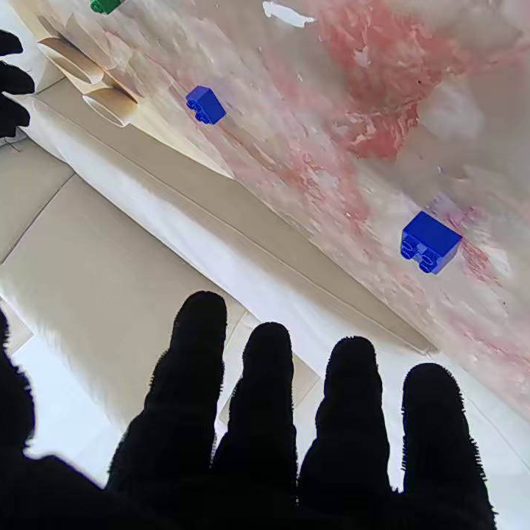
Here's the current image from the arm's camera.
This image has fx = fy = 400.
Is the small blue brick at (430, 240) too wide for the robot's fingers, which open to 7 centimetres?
No.

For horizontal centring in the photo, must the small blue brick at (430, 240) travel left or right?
left

